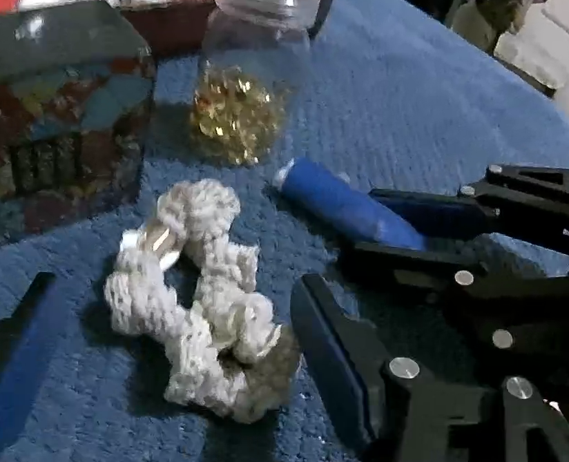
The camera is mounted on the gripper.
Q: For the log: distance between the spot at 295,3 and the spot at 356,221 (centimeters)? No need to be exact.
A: 8 cm
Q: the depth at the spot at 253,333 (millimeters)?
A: 114 mm
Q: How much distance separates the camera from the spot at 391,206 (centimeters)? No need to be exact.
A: 18 cm
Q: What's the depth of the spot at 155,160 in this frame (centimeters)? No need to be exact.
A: 17 cm
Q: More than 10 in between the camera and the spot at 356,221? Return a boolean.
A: false
